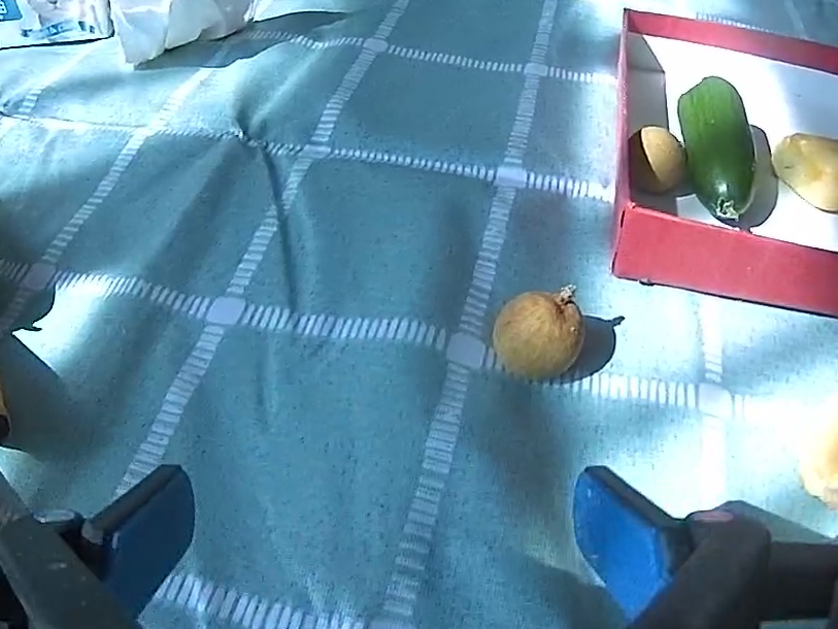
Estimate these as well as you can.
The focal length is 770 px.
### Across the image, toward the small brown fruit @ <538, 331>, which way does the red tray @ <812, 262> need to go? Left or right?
Left

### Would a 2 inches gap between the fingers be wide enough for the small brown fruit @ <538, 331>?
Yes

